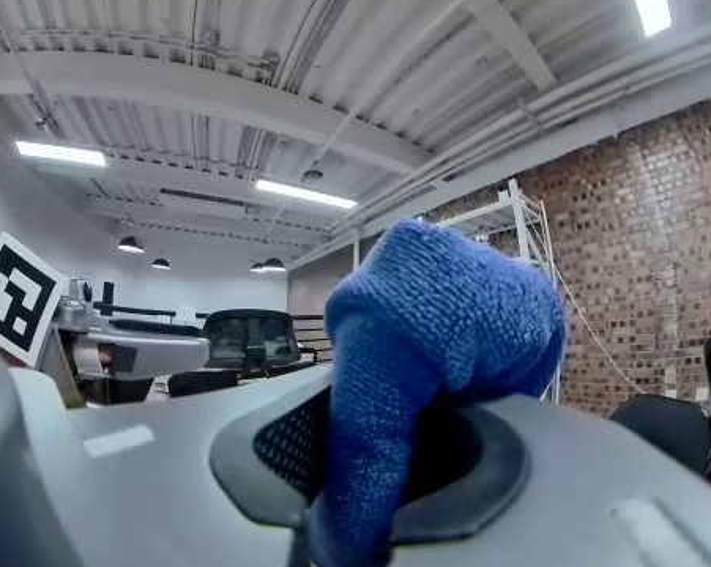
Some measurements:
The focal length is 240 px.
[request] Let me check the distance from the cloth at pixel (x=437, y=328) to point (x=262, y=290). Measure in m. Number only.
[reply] 5.03
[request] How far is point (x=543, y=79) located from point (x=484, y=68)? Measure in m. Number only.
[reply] 0.45
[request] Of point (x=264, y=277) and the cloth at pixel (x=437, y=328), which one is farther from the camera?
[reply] point (x=264, y=277)
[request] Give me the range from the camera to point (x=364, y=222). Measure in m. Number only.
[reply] 4.06
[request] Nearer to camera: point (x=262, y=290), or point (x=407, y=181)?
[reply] point (x=407, y=181)
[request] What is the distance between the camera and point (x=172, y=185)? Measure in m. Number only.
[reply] 2.64
